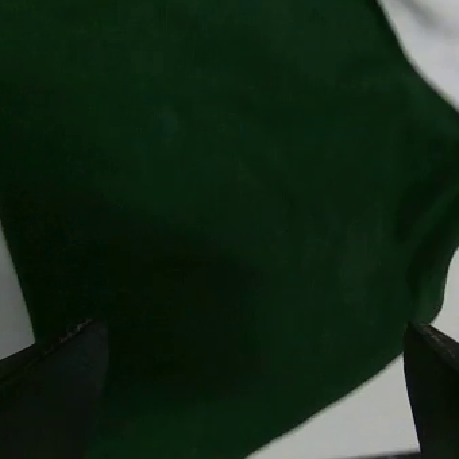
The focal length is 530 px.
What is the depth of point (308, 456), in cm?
30.8
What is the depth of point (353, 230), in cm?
23.8
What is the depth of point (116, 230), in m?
0.189
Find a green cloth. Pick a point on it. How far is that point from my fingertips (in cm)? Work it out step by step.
Where the fingertips would meet: at (252, 332), depth ≈ 14.9 cm
Green cloth: at (230, 173), depth ≈ 19.9 cm
Ahead = object depth - fingertip depth = 19.9 - 14.9 = 5.0 cm
Right of the fingertips ≈ -1.0 cm
Down from the fingertips ≈ -5.4 cm
Straight-line distance = sqrt(ahead^2 + right^2 + down^2) = sqrt(5.0^2 + (-1.0)^2 + (-5.4)^2) = 7.4 cm
